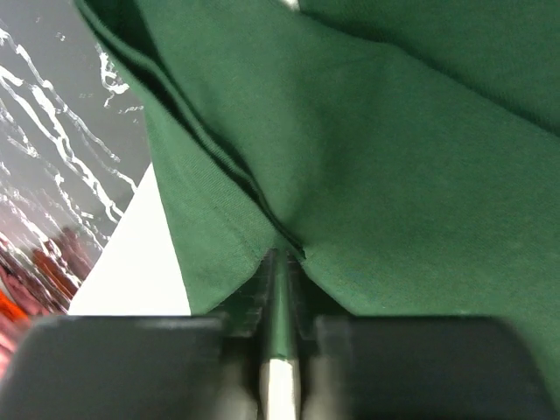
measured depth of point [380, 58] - 9.5 cm
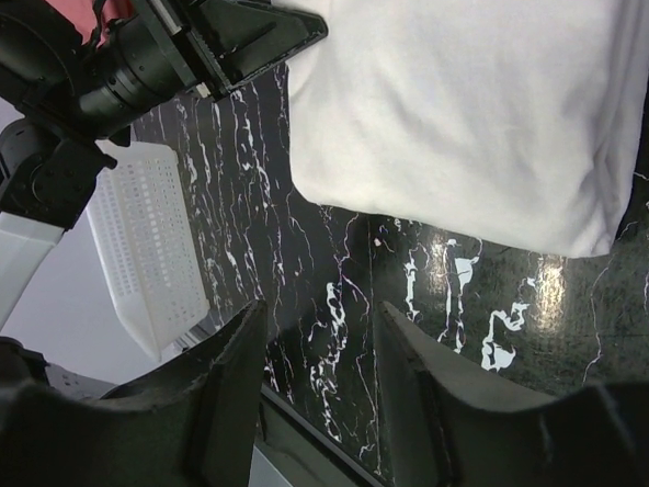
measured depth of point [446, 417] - 6.4 cm
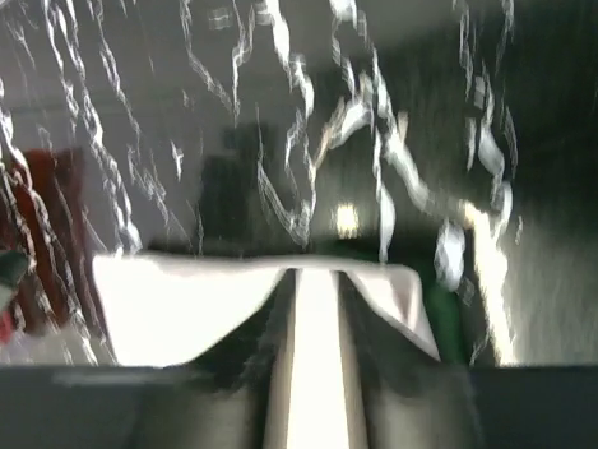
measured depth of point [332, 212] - 21.5 cm
